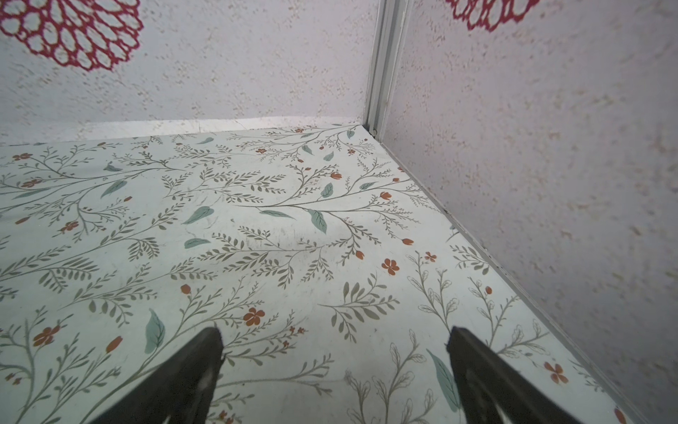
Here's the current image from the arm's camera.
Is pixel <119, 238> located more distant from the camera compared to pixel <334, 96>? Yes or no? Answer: No
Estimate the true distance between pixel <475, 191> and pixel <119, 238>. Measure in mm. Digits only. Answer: 415
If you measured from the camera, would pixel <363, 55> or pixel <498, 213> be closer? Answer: pixel <498, 213>
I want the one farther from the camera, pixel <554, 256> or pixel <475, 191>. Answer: pixel <475, 191>
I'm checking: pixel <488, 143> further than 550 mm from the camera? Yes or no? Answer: No
